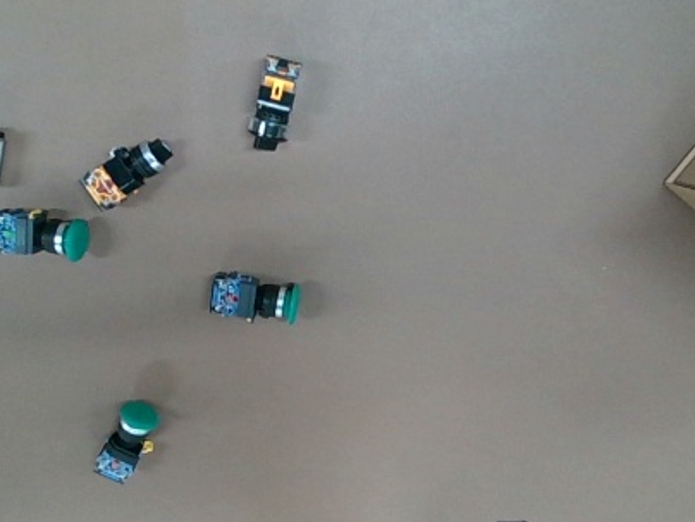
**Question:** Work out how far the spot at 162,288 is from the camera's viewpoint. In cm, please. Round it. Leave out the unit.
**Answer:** 62

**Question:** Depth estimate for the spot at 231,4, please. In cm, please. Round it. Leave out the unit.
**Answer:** 56

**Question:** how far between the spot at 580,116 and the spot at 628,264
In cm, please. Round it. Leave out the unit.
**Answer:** 15

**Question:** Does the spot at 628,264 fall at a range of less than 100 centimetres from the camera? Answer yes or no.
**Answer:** yes

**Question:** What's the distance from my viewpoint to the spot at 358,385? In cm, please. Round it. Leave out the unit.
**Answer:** 65

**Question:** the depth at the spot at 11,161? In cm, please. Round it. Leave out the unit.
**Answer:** 59

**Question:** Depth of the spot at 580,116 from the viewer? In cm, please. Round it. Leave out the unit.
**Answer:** 60

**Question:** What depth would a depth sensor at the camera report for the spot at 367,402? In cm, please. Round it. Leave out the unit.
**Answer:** 66

